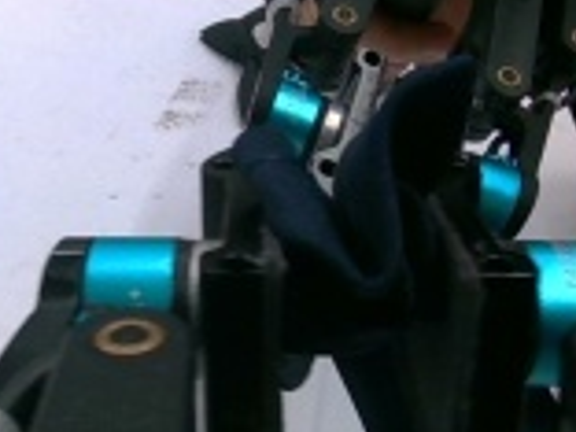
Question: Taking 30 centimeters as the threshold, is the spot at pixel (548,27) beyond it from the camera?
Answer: No.

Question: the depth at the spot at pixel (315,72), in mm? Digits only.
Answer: 166

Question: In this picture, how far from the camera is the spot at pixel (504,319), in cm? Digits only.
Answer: 7.7

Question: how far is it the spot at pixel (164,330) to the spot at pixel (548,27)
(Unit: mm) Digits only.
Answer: 145

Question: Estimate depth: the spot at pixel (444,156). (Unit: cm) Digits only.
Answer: 10.8

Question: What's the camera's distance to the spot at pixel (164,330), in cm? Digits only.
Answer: 7.1

